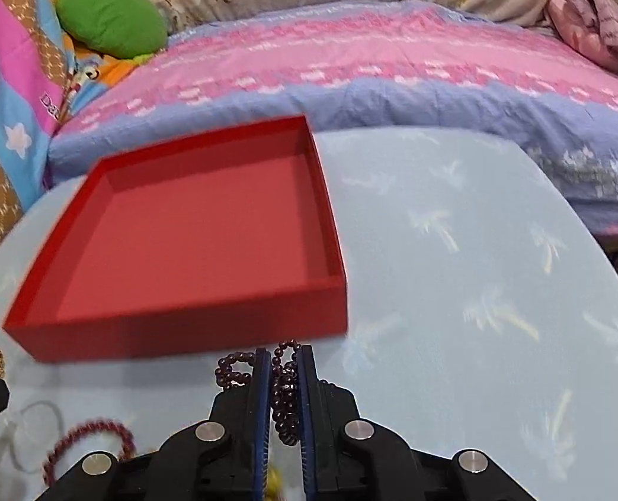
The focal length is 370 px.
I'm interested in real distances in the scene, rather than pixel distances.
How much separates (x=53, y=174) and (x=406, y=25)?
86.0 cm

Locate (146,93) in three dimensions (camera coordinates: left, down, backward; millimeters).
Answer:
(287, -288, -571)

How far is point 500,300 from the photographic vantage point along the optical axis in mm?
223

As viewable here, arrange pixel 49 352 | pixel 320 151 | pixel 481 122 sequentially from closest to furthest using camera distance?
pixel 49 352 → pixel 320 151 → pixel 481 122

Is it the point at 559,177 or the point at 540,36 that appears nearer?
the point at 559,177

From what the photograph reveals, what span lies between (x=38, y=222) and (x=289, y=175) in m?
0.332

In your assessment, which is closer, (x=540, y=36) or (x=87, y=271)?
(x=87, y=271)

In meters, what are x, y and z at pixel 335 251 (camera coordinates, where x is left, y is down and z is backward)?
(-0.016, 0.000, -0.220)

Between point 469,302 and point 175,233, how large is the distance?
249 millimetres

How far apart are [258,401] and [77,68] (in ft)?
3.080

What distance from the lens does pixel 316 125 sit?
1.492 ft

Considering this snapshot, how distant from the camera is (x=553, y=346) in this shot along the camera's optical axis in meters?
0.191

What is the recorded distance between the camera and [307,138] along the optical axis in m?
0.353

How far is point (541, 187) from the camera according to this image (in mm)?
312

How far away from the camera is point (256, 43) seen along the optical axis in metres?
0.740

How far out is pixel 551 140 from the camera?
16.24 inches

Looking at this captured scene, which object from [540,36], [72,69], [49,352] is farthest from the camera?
[540,36]

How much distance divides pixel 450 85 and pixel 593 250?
1.008 ft

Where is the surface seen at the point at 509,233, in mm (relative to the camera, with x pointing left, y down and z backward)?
(-164, -15, -268)

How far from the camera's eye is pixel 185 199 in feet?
1.165

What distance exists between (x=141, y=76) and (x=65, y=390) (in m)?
0.717

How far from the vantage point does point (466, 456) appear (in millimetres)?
61

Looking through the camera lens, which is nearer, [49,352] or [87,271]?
[49,352]
